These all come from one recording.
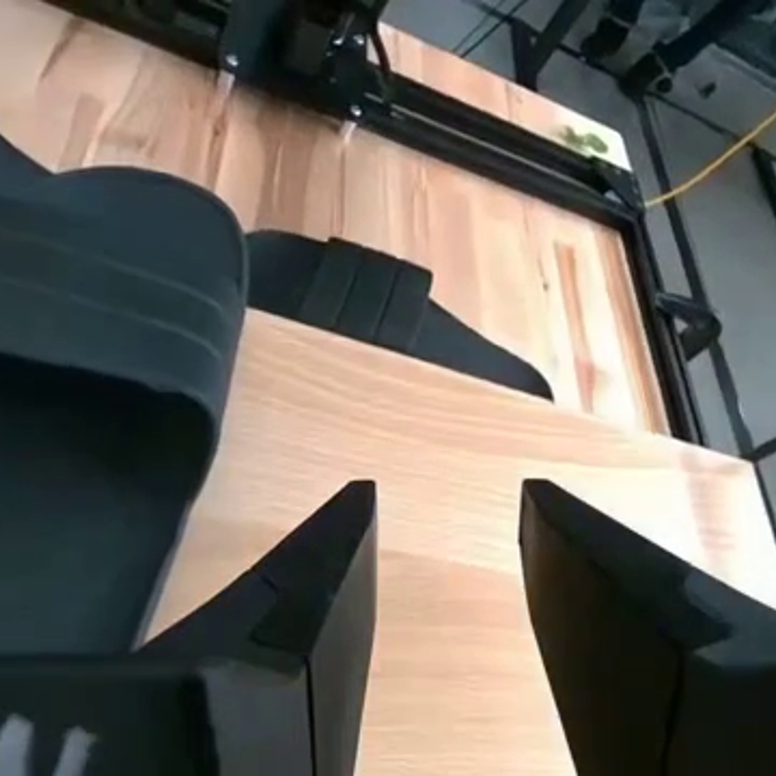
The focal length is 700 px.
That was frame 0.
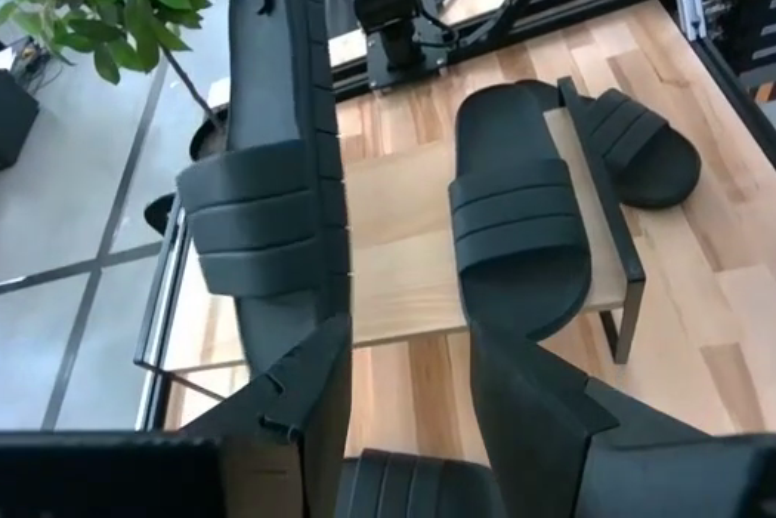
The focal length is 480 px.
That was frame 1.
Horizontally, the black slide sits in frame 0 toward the left.
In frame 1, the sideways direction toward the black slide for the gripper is right.
